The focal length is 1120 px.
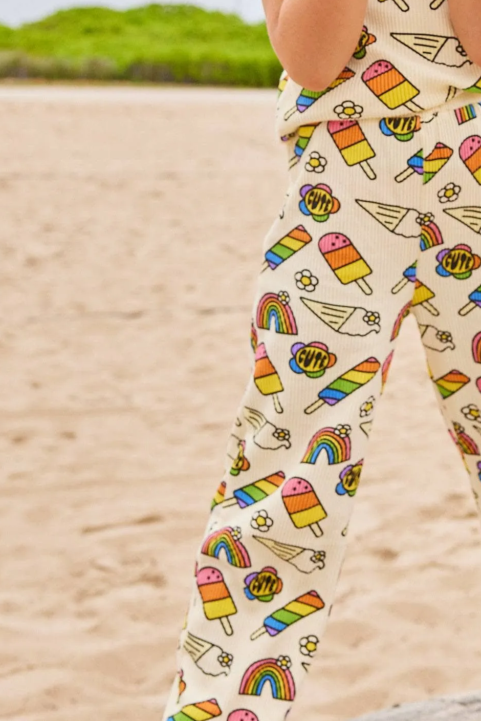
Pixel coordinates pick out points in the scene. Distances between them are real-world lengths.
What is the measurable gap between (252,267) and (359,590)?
401 centimetres

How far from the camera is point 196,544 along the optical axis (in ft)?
10.4

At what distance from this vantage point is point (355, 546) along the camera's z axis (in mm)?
3140

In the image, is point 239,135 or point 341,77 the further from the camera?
point 239,135

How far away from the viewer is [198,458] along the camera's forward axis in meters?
3.76

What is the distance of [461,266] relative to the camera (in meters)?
1.43

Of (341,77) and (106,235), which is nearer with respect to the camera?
(341,77)

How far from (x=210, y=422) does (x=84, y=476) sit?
2.05 ft

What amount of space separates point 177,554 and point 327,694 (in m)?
0.76

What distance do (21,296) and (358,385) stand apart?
15.3ft

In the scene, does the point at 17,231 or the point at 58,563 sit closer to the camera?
the point at 58,563

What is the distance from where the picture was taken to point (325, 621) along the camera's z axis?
154cm

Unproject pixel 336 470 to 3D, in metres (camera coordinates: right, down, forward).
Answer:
(0.13, 0.14, 1.48)

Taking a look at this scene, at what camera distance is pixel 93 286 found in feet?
20.2

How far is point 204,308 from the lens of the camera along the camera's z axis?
570 centimetres

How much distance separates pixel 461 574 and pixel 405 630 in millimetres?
333

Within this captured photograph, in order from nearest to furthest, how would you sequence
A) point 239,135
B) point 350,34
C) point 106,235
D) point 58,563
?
point 350,34 → point 58,563 → point 106,235 → point 239,135

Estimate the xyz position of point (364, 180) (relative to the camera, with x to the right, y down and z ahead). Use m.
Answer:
(0.15, -0.22, 1.38)

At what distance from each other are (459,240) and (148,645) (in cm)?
156

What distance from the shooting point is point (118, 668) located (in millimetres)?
2593

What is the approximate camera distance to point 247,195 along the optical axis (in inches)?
378

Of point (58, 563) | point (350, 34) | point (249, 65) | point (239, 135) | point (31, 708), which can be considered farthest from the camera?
point (249, 65)

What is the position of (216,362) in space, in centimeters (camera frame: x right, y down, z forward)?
(-10, 0, 481)
